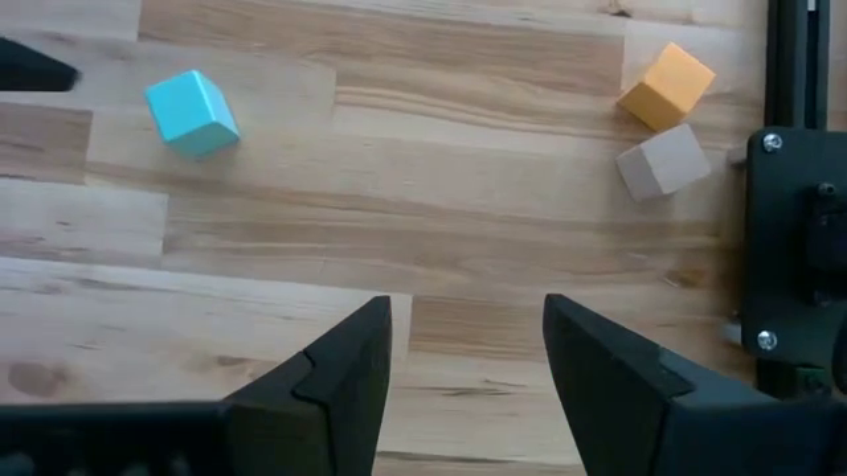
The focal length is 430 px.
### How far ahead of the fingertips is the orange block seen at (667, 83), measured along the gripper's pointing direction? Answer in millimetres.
148 mm

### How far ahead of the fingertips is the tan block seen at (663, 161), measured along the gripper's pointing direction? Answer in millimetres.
130 mm

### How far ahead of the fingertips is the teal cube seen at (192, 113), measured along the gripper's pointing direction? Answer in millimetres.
132 mm

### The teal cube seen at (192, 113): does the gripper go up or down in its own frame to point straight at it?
up

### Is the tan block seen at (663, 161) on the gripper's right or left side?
right

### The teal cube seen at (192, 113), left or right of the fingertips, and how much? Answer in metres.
0.134 m to the left

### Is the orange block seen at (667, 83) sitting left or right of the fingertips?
right

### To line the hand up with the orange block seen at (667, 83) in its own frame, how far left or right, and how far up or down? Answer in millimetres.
116 mm to the right, 54 mm up

